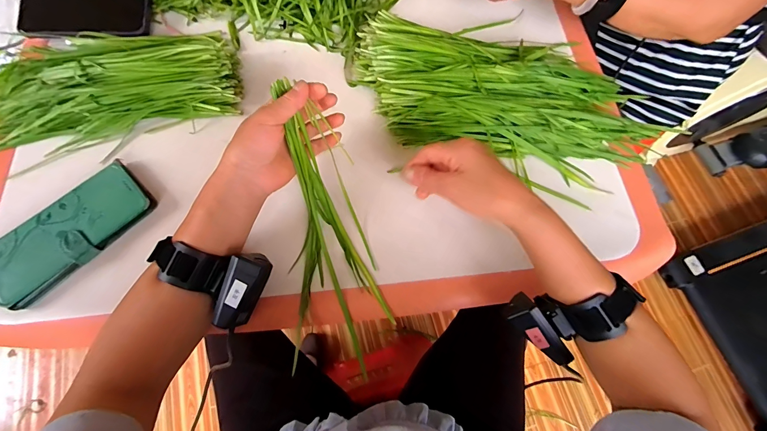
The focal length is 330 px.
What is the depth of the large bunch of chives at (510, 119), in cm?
41.4
